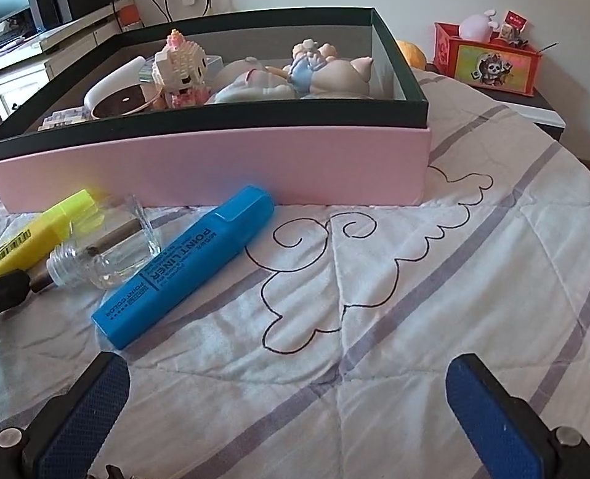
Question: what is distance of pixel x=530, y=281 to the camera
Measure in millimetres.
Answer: 149 mm.

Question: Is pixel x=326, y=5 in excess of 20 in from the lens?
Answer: yes

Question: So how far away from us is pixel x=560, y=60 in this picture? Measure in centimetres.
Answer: It's 107.6 cm away.

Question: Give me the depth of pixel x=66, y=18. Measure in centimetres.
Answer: Looks like 89.5 cm.

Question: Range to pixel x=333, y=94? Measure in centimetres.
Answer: Maybe 22.5 cm.

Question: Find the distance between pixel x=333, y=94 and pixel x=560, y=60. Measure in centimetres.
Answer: My estimate is 144.3 cm.

